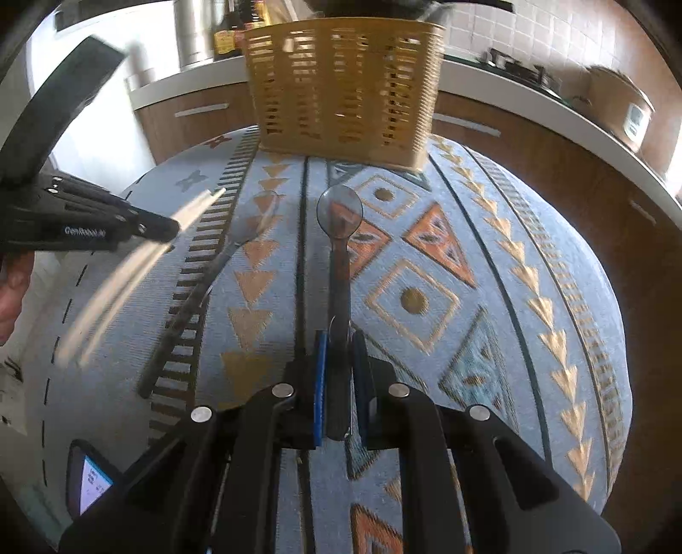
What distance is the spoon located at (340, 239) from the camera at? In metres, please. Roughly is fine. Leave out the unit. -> 0.17
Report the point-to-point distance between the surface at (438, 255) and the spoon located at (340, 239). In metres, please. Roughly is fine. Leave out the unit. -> 0.07
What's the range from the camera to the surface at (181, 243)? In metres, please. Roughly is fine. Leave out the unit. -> 0.18
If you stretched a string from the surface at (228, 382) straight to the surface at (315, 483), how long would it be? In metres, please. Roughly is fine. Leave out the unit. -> 0.07
